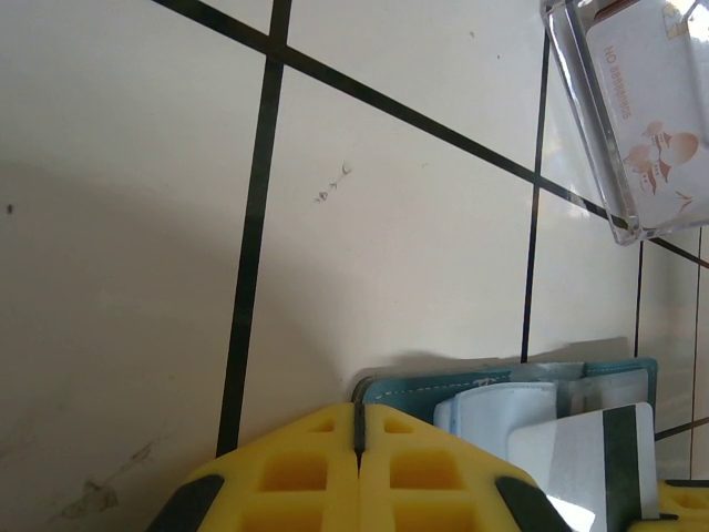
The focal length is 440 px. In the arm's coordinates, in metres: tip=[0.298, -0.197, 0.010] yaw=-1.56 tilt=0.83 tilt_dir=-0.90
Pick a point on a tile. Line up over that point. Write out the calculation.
Tile: pixel (459, 60)
Going straight down, the gripper lands at: (347, 423)
Offset right in the picture ≈ 0.039 m
Offset up in the picture ≈ 0.092 m
Picture right, in the arm's axes = (cos(yaw), sin(yaw)) = (cos(-1.56), sin(-1.56)) = (0.011, -1.000)
Picture up, in the arm's axes = (-sin(yaw), cos(yaw)) = (1.000, 0.011)
Move = offset right × picture right + offset up × picture up = 0.039 × (0.011, -1.000) + 0.092 × (1.000, 0.011) = (0.092, -0.038) m
Target = tip + move = (0.298, -0.197) + (0.092, -0.038) = (0.390, -0.235) m
Distance to move = √(0.092² + (-0.038)²) = 0.100 m
Lined up already (within 0.02 m)? 0.100 ≥ 0.02, so no
